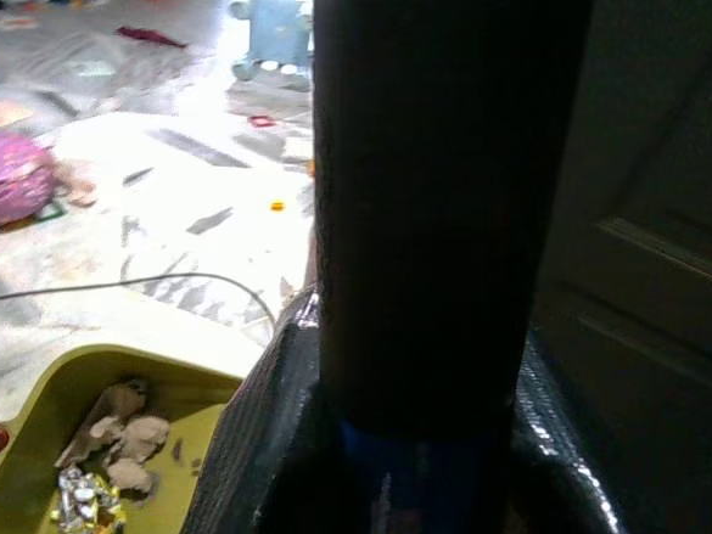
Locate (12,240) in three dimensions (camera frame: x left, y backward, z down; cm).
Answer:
(77.1, -110.5, -6.0)

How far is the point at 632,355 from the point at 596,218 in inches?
6.35

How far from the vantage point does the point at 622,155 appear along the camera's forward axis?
42.0 centimetres

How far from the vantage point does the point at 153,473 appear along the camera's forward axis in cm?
54.8

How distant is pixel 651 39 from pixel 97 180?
1309 millimetres

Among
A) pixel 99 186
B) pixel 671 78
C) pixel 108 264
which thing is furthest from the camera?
pixel 99 186

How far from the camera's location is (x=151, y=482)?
1.775 feet

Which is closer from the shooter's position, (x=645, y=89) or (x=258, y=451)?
(x=258, y=451)

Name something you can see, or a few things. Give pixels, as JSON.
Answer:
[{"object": "dark broom handle", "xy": [433, 198]}]

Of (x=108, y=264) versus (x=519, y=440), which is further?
(x=108, y=264)

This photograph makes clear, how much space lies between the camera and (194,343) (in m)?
0.987

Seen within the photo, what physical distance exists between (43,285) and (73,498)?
680mm

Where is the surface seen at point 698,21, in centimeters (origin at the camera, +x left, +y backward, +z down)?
(-24.3, -35.4, -17.5)

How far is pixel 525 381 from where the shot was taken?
0.208 feet

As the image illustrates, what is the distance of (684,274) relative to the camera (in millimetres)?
445

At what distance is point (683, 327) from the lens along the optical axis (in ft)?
1.546

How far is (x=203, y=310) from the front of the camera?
3.453ft

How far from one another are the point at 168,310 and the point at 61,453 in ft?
1.791
